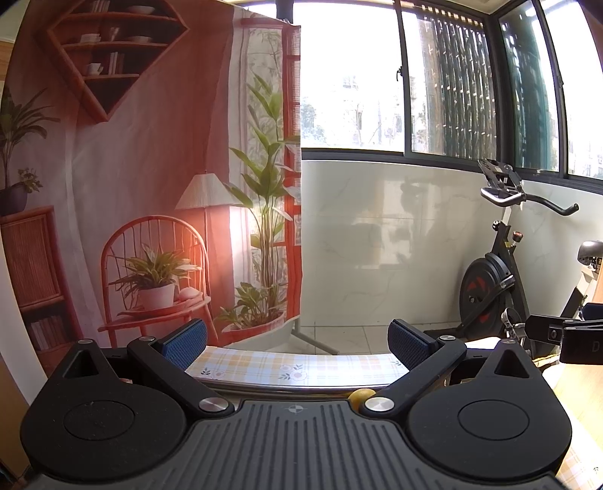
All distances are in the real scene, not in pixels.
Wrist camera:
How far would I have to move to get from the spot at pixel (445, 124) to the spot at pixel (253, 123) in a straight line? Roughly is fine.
About 1263 millimetres
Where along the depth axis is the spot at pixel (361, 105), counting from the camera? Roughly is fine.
About 1464 millimetres
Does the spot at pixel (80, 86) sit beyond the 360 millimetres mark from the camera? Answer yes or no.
Yes
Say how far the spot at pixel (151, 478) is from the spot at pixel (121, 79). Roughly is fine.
About 1007 millimetres
